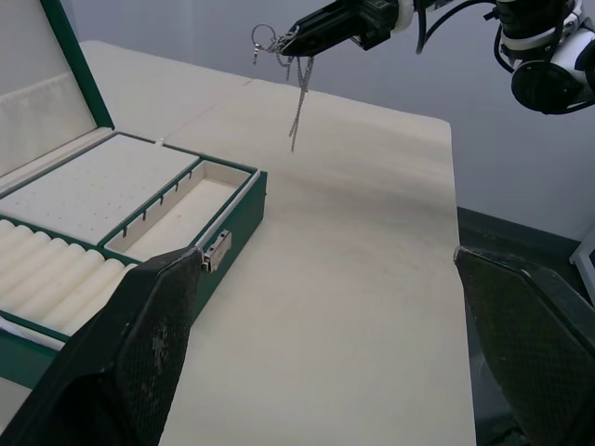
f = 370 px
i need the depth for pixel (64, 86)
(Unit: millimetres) 332 mm
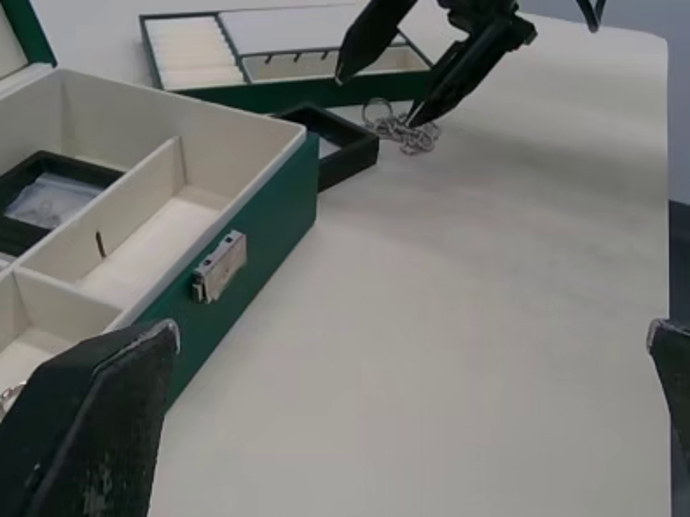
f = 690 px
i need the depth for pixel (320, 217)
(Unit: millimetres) 404 mm
